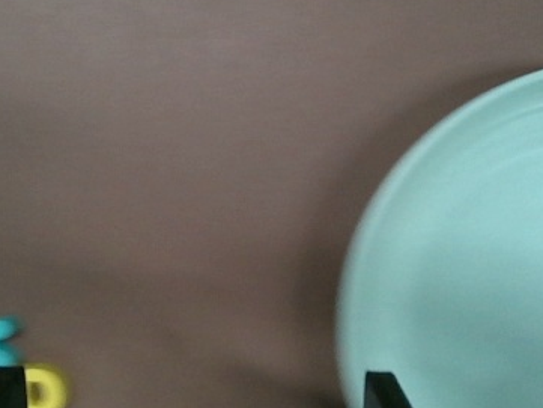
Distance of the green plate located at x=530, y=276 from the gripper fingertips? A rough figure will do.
6 in
